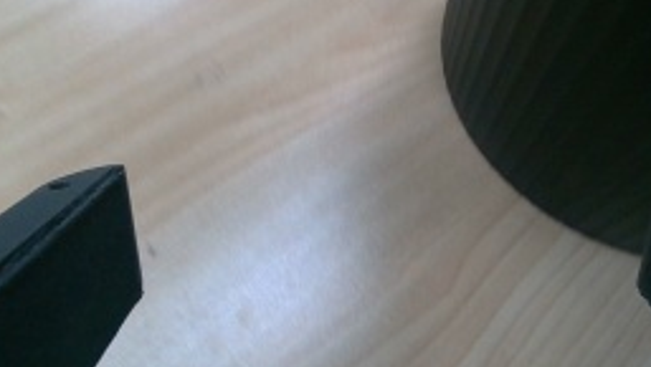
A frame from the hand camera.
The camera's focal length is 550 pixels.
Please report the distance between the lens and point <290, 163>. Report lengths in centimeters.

23.1 cm

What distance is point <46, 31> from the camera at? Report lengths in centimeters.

25.8 cm

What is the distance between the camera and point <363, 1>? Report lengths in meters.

0.272 m

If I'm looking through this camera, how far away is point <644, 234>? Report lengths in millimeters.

199 mm

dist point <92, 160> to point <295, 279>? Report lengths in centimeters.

9.7 cm

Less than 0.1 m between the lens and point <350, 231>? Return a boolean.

False

